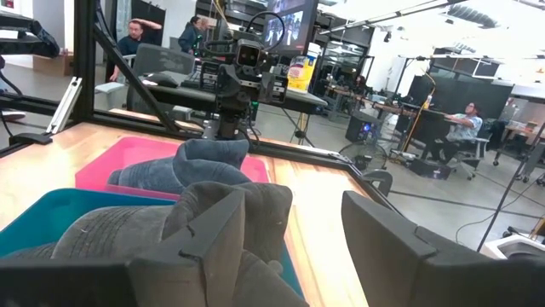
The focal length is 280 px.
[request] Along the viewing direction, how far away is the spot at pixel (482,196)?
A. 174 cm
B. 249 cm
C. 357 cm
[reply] C.
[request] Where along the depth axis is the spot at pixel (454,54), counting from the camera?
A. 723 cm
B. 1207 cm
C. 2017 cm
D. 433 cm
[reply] D.
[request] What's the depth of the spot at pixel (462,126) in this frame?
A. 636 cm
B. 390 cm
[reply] B.
